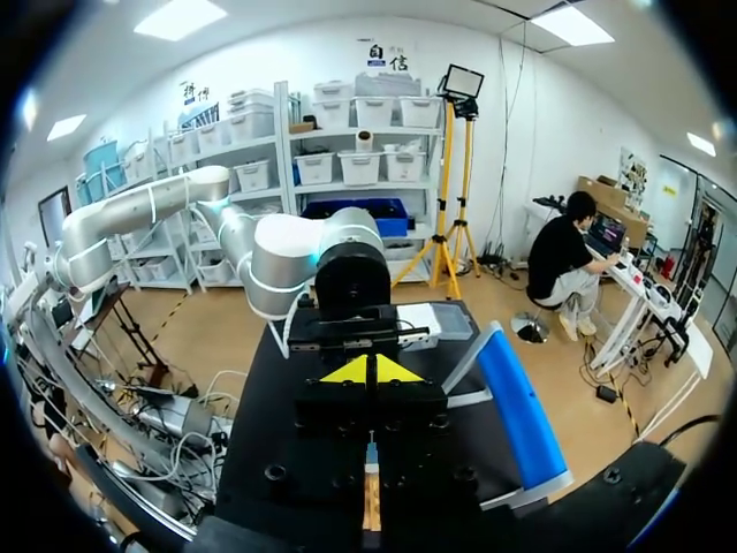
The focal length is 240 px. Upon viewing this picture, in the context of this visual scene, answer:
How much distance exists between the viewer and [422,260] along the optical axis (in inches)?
93.65

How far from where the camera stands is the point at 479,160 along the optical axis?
2074mm

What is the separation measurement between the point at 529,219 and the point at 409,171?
1524 mm

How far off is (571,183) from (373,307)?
334.0 cm

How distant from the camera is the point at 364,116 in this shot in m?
1.497

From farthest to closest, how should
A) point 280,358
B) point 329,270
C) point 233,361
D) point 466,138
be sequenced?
1. point 466,138
2. point 233,361
3. point 280,358
4. point 329,270

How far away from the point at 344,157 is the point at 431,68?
131.5cm

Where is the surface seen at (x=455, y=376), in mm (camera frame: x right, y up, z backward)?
(162, -212, -429)

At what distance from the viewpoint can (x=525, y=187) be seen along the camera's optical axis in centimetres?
221.5

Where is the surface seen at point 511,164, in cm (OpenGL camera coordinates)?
(145.8, 110.4, -208.8)

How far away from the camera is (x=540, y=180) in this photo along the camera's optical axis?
7.102 ft

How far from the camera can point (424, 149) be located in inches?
76.61

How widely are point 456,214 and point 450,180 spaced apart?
370 mm

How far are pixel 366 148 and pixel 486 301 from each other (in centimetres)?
163.3

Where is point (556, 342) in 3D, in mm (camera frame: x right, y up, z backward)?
(1502, -603, -1505)

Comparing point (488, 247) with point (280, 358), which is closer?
point (280, 358)

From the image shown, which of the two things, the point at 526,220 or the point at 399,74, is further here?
the point at 526,220

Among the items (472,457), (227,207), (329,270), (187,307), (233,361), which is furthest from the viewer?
(187,307)

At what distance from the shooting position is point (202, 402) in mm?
1118

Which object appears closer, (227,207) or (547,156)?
(227,207)

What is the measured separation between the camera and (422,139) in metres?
1.877

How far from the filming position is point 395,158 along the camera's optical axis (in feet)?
5.252

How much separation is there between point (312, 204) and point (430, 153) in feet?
3.921
